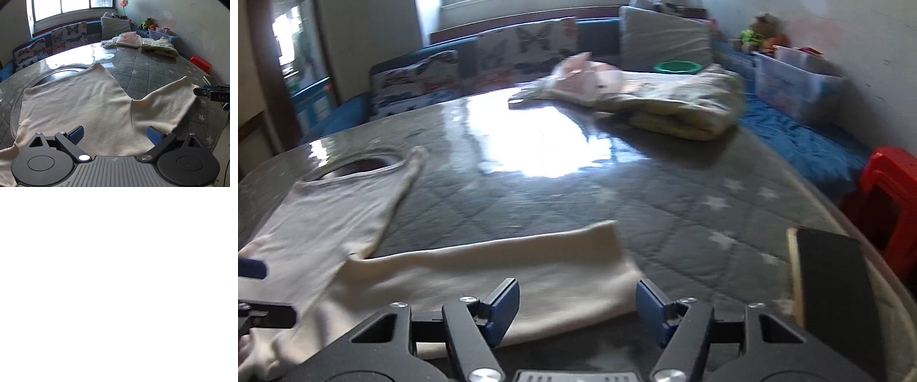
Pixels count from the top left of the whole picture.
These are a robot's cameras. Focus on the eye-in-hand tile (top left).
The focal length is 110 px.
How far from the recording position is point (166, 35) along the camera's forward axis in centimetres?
121.2

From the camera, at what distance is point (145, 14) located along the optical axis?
153.8 centimetres

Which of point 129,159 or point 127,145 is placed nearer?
point 129,159

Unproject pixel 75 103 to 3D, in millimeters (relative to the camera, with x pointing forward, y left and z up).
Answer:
(231, 91, -6)

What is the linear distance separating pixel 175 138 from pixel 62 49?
70.58 inches

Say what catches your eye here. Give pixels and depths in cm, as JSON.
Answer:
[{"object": "grey quilted star-patterned table cover", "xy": [143, 69], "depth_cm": 34.0}, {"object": "soft cream knit garment", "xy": [80, 103], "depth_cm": 23.2}]

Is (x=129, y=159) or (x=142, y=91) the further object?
(x=142, y=91)

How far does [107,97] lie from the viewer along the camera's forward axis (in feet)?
0.781

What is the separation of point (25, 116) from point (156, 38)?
5.801ft

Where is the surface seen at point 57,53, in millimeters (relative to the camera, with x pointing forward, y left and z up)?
(1367, 908, 751)

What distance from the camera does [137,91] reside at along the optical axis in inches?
10.30

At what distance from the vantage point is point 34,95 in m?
0.251

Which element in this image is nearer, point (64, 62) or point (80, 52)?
point (64, 62)

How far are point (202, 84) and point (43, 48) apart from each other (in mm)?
1912

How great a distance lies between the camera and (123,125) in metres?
0.187

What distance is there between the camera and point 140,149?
152 mm

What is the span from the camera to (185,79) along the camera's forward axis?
0.280 m

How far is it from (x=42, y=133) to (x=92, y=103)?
0.128 metres
